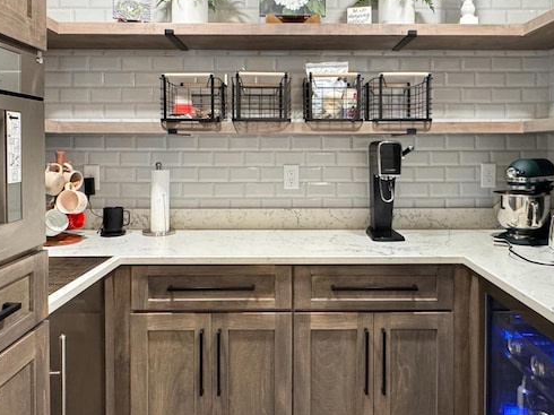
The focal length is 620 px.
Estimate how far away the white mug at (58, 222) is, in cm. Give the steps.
Edge pixels: (54, 208), (54, 237)
True size ≈ 11.7 cm
Apparent size = 237 − 208 = 29 px
Distance from the camera = focal length × true size / apparent size = 620 × 11.7 / 29 = 250.1 cm
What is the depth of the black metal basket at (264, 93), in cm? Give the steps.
Edge pixels: (231, 96), (290, 96)
True size ≈ 26.7 cm
Apparent size = 290 − 231 = 59 px
Distance from the camera = focal length × true size / apparent size = 620 × 26.7 / 59 = 280.6 cm
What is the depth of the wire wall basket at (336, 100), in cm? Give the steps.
Edge pixels: (302, 97), (362, 97)
True size ≈ 25.5 cm
Apparent size = 362 − 302 = 60 px
Distance from the camera = focal length × true size / apparent size = 620 × 25.5 / 60 = 263.5 cm
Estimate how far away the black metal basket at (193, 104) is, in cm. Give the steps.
Edge pixels: (160, 101), (226, 101)
True size ≈ 29.6 cm
Apparent size = 226 − 160 = 66 px
Distance from the camera = focal length × true size / apparent size = 620 × 29.6 / 66 = 278.1 cm
